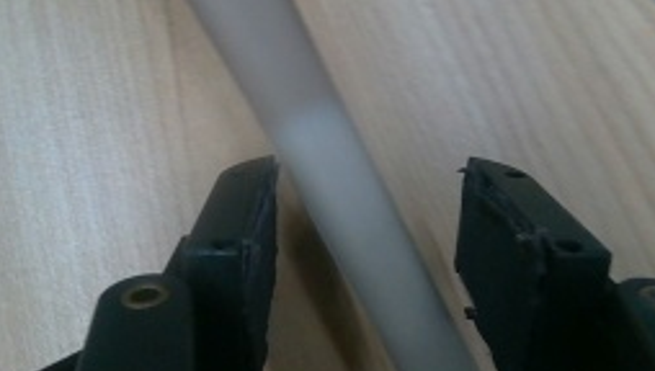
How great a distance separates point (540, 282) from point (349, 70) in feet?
0.231

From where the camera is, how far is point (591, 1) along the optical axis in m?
0.135

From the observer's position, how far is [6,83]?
120 mm

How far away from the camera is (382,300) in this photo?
0.368 ft

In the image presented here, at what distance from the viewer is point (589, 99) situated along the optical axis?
0.128 metres

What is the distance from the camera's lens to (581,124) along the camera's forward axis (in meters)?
0.126

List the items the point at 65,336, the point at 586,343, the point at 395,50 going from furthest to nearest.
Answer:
the point at 395,50 > the point at 65,336 > the point at 586,343

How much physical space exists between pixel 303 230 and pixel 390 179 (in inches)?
0.87

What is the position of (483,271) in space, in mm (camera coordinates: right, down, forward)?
(24, 13, 86)

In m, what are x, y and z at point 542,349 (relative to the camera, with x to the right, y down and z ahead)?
(0.028, 0.021, 0.073)

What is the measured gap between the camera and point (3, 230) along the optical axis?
11.2 centimetres

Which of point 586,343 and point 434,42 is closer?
point 586,343

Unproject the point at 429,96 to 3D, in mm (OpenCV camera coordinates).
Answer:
(23, -20, 126)

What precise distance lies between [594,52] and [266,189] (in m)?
0.090

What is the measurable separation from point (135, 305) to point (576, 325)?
0.180 ft

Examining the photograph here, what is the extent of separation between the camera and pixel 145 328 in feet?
0.205

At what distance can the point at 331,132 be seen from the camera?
0.397 feet

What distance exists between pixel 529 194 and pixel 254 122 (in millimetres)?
62

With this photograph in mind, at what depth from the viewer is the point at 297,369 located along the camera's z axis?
0.109 metres

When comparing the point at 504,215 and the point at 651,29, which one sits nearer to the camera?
the point at 504,215

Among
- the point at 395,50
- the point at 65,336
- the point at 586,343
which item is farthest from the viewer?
the point at 395,50

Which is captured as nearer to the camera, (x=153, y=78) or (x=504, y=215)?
(x=504, y=215)

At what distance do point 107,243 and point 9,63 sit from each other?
48 mm
